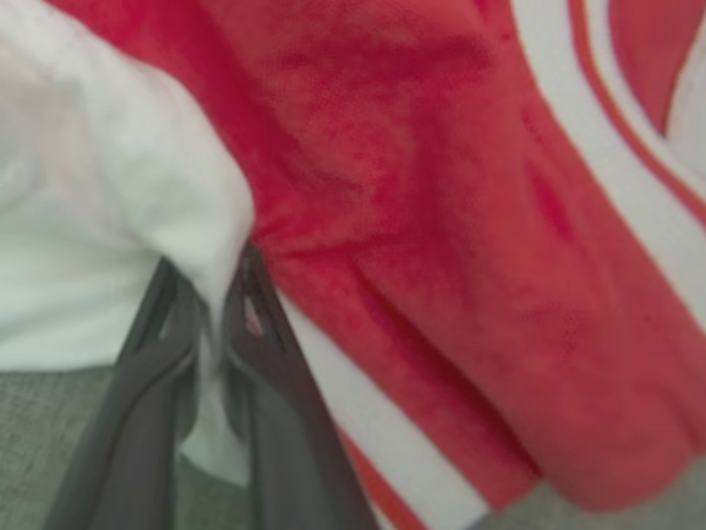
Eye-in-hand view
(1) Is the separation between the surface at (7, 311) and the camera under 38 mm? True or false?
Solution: False.
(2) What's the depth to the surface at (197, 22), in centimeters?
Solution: About 9.0 cm from the camera.
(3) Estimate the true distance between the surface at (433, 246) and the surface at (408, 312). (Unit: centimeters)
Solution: Approximately 1.1 cm.
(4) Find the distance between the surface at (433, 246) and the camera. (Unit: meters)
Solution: Somewhere near 0.098 m.
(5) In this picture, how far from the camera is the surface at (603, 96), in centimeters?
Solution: It's 10.8 cm away.
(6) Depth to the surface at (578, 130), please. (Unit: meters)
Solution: Estimated at 0.106 m.
